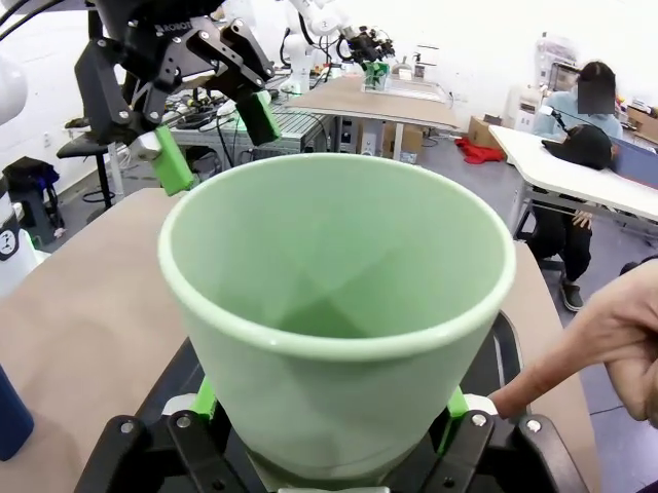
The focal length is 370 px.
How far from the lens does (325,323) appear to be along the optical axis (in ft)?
0.48

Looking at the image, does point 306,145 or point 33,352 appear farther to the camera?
point 306,145

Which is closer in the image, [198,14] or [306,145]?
[198,14]

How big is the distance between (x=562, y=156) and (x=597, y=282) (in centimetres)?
154.9

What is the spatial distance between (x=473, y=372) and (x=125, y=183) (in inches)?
122.99

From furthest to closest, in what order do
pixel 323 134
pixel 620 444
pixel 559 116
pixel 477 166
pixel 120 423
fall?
pixel 477 166 → pixel 323 134 → pixel 620 444 → pixel 559 116 → pixel 120 423

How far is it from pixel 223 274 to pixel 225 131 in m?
1.37

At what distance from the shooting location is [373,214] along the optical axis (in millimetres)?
121

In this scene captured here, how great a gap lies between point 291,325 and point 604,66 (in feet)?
6.33

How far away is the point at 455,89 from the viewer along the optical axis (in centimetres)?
395.0

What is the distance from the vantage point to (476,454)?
76 mm

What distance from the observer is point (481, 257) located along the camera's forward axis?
89mm

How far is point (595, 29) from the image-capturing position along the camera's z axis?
10.089 ft

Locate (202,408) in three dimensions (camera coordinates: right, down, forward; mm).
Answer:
(-38, 46, 99)

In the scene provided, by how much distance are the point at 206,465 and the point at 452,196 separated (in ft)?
0.31

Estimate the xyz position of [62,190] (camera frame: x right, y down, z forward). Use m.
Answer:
(-2.233, -0.538, 2.473)

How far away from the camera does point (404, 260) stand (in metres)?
0.12

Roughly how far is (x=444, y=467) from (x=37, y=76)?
10.465 ft

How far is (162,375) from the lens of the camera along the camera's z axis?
0.24 meters

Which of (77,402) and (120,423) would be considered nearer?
(120,423)

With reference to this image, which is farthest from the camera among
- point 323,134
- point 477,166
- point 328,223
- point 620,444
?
point 477,166

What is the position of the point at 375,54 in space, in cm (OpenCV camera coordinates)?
(19.1, -83.8, 138.4)

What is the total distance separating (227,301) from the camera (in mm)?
114
